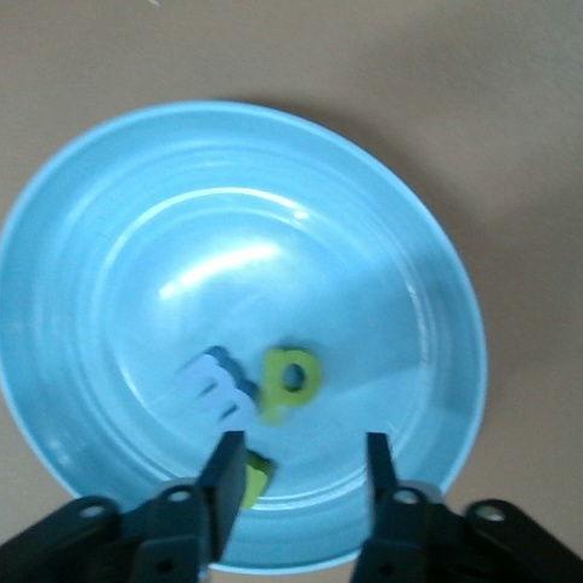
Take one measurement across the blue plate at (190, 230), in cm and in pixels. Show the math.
Actual span ≈ 19.4 cm
Opposite edges: (9, 215), (469, 447)
Span in the image = √((469 - 9)² + (447 - 215)²) = 515 px
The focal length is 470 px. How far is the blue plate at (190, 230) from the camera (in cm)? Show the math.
Distance from the camera = focal length × actual span / span in the image = 470 × 19.4 / 515 = 17.7 cm
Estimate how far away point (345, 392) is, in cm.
20.3
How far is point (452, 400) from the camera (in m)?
0.18
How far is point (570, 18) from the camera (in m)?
0.16
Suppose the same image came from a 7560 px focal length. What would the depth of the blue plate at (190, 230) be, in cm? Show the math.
Distance from the camera = focal length × actual span / span in the image = 7560 × 19.4 / 515 = 284.8 cm
